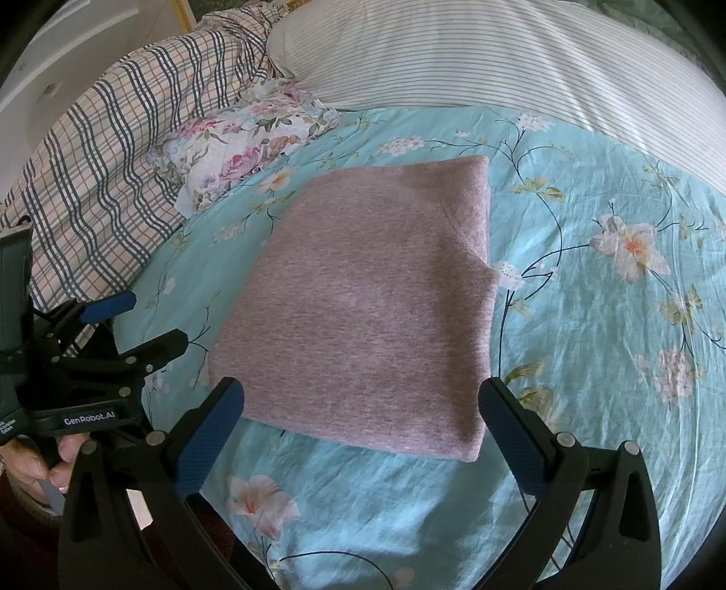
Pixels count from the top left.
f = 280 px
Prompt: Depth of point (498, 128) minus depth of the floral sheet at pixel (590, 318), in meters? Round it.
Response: 0.20 metres

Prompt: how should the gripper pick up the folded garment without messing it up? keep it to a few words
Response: pinch gently, keep the folds together

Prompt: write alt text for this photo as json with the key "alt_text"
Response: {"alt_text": "a folded pinkish garment lying on a light blue floral bedspread, with black gripper jaws in the foreground and a plaid blanket and pillows behind"}

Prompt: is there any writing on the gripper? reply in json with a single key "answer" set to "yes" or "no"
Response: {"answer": "yes"}

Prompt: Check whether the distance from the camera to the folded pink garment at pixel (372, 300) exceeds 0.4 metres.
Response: no

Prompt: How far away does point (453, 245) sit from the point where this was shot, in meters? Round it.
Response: 0.20 metres

